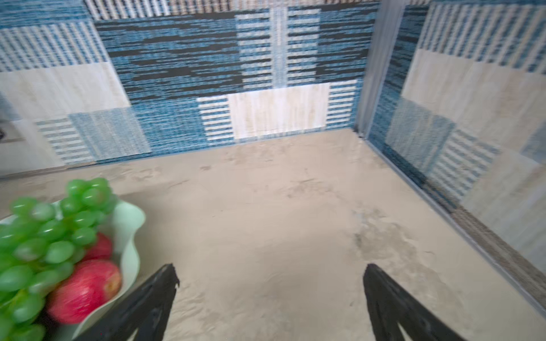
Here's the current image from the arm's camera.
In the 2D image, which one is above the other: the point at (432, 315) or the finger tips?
the finger tips

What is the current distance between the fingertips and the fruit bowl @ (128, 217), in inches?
approximately 9.4 in

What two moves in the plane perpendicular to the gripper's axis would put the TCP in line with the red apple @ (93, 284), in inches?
left 7.0 in and down 4.0 in

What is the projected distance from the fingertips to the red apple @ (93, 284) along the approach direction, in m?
approximately 0.065 m

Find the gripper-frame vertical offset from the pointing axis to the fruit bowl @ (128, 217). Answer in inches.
down 3.0 in

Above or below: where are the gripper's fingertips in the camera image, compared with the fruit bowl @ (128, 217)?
below

